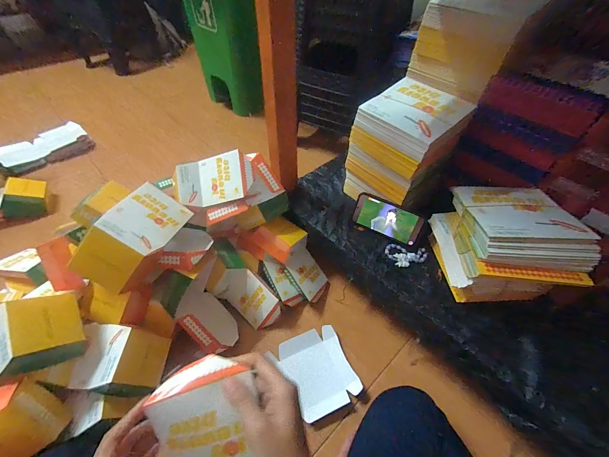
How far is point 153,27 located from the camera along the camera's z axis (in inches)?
67.50

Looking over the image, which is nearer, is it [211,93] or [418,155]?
[418,155]

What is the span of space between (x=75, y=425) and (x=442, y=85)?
938 mm

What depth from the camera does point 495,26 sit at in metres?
0.496

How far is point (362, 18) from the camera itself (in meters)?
0.855

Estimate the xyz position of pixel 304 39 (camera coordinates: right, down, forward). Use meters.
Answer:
(0.001, -0.619, 0.925)

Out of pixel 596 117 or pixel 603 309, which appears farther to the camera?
pixel 603 309

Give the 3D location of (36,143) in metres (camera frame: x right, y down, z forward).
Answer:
(-1.037, -0.327, 1.087)

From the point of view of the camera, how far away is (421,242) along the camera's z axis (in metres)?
0.643

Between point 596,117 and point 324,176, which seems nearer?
point 596,117

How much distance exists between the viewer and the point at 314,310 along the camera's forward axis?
0.690 meters

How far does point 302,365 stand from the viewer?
0.608 meters

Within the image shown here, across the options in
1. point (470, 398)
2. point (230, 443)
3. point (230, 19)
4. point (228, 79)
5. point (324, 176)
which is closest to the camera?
point (230, 443)

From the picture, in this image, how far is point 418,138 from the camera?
522 millimetres

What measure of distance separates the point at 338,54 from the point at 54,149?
3.656 ft

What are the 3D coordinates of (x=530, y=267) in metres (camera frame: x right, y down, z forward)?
(0.371, 0.064, 0.455)

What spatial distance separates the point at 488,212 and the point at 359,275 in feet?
0.910

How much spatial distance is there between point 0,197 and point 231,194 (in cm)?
80.5

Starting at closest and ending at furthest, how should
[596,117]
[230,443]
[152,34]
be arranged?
[230,443] < [596,117] < [152,34]

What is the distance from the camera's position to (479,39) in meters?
0.522

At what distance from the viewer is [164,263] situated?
54.0 centimetres

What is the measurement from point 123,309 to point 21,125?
1503 mm

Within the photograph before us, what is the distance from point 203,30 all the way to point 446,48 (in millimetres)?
1035
